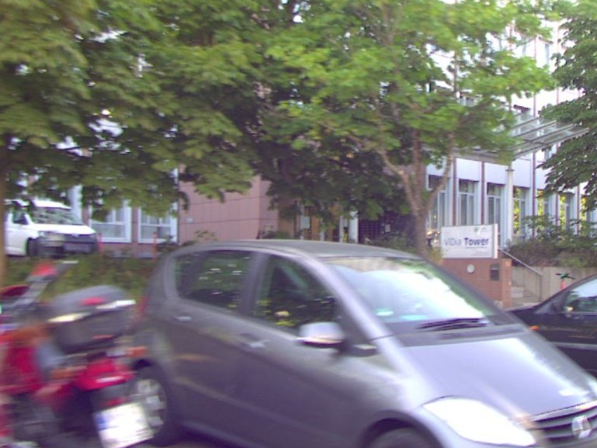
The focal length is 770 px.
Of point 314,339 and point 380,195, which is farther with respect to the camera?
point 380,195

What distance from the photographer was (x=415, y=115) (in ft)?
49.2

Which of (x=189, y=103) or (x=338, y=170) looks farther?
(x=338, y=170)

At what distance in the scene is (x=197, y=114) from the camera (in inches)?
487

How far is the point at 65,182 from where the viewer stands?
1248 centimetres

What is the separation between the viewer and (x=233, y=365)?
5.18 metres

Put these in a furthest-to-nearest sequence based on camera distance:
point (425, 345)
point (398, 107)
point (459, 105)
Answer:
point (398, 107)
point (459, 105)
point (425, 345)

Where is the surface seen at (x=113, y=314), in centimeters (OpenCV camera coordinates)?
(-95, 45, 395)

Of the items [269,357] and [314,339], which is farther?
[269,357]

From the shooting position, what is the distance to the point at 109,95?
11.5 meters

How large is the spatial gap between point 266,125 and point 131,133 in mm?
3381

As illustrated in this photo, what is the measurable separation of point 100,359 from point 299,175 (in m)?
13.7

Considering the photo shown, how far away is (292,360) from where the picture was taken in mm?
4735

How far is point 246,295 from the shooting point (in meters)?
5.27

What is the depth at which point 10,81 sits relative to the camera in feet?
36.9

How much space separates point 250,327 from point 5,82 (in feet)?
30.7

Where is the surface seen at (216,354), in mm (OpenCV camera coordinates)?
(-574, 871, 5333)

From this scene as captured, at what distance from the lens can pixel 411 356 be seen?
13.9 feet

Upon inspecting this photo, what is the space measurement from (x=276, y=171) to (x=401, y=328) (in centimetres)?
1289

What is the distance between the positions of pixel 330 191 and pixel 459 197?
54.2 ft

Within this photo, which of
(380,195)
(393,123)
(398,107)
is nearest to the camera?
(398,107)

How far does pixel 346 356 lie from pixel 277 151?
10977mm

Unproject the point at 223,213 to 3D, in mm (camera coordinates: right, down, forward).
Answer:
(-2580, -350, 26881)
